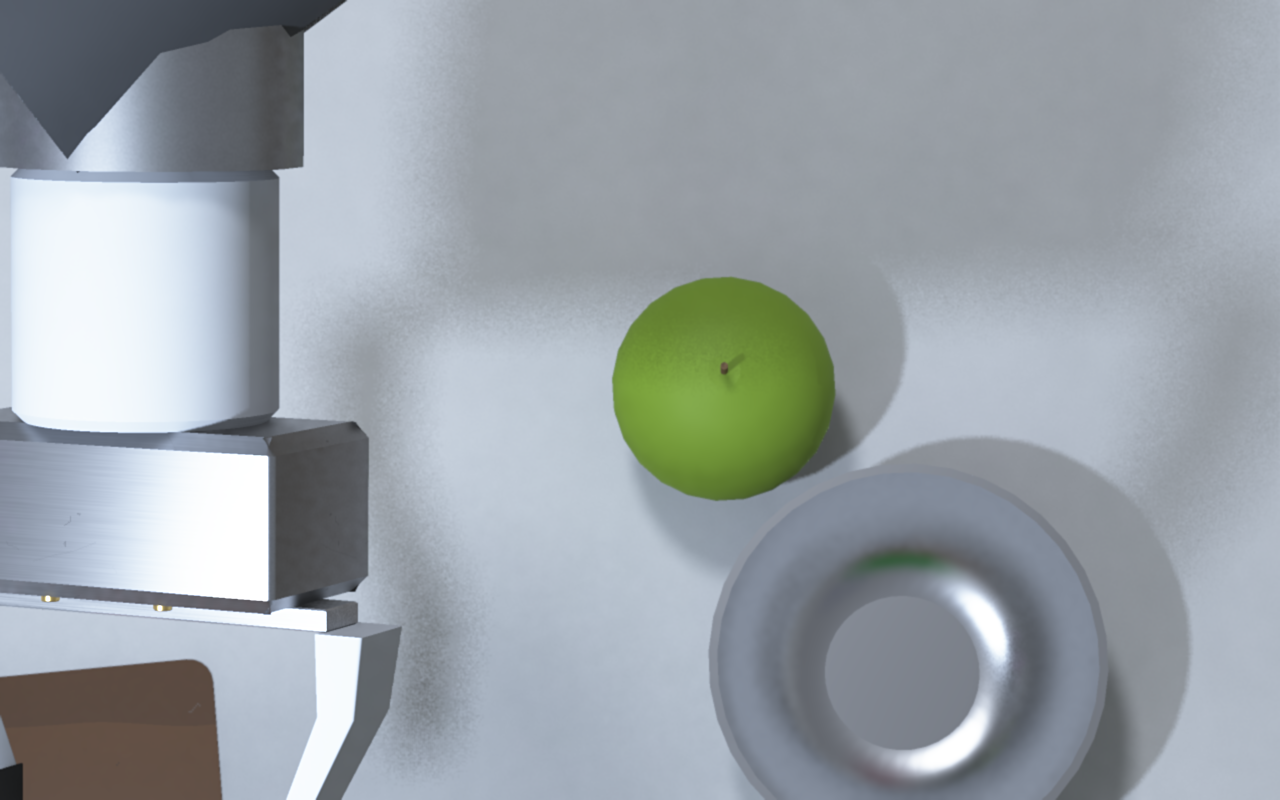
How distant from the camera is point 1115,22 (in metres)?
1.42

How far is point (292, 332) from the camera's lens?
4.602ft

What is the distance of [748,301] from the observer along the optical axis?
1.34 meters

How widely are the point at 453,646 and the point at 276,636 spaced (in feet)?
0.20

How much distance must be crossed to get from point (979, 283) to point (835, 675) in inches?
5.87

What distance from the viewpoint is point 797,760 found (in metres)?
1.36

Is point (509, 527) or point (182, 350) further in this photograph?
point (509, 527)

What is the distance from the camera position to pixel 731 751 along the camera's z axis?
1330 mm

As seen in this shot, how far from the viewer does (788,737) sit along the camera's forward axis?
53.66 inches

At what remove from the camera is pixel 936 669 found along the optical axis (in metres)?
1.38

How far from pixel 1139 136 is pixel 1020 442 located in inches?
4.68

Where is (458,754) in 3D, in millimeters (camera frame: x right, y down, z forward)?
(-63, 124, 1377)

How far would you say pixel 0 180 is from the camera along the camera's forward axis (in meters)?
1.41

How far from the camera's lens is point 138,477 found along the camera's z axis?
3.315 ft

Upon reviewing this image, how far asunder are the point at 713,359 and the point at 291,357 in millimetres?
166

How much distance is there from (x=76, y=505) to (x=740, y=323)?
1.194 ft

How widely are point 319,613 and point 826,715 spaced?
0.39m

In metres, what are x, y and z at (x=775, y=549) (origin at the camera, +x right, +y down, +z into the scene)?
(0.046, 0.051, 1.355)

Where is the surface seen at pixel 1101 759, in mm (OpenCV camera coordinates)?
(160, 125, 1373)

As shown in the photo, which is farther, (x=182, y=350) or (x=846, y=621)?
(x=846, y=621)
